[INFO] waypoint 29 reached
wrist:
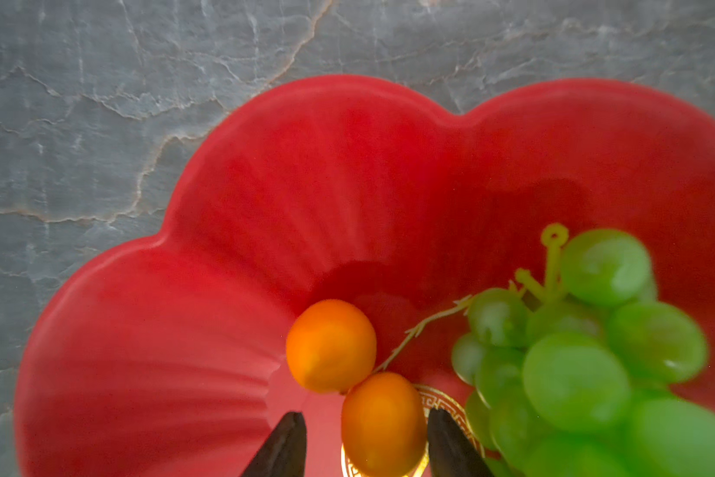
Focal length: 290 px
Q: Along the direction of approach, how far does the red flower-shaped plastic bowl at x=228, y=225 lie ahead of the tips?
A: 2.5 centimetres
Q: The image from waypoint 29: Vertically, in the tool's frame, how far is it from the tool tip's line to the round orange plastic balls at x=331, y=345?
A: up: 1.9 centimetres
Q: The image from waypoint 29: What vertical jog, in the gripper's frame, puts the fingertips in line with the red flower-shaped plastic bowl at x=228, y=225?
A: up: 5.5 centimetres
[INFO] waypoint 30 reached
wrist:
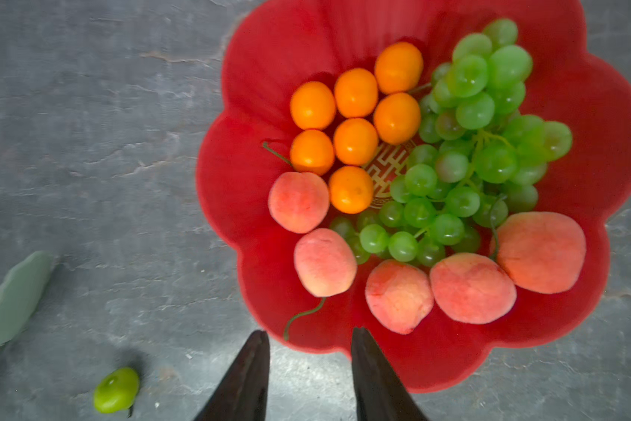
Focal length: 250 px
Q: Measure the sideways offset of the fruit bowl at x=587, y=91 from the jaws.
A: right: 15.8 centimetres
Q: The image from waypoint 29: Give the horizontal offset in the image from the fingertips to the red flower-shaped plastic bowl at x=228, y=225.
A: left: 4.2 centimetres
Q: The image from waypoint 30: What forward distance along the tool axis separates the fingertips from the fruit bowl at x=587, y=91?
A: 8.7 centimetres
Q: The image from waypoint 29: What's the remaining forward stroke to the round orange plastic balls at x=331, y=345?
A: 1.4 centimetres
